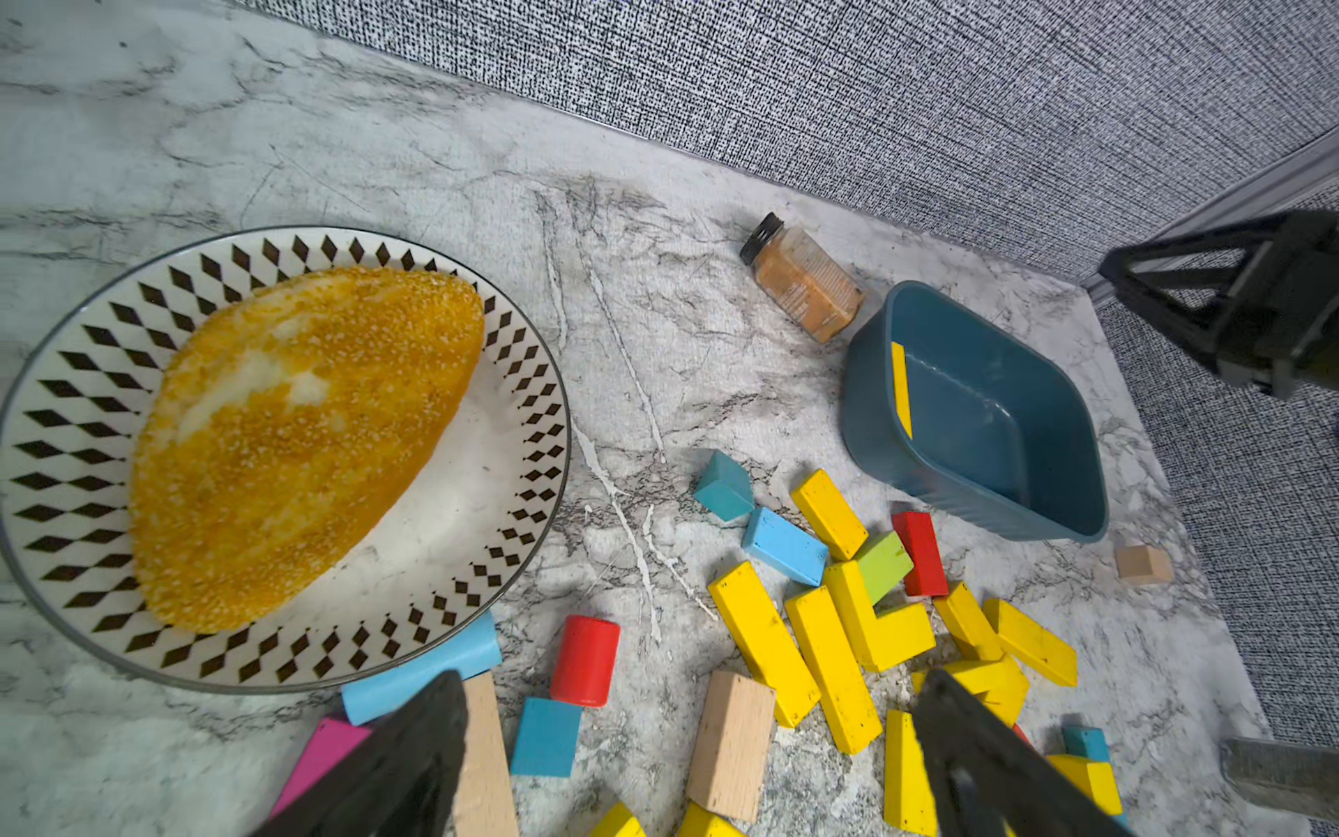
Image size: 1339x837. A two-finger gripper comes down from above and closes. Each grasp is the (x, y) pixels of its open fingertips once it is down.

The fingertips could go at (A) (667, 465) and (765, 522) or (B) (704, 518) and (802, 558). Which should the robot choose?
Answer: A

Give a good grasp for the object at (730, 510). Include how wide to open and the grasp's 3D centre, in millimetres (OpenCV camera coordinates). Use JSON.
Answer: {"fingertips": [[678, 443], [766, 527]], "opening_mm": 80, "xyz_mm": [26, 37, 312]}

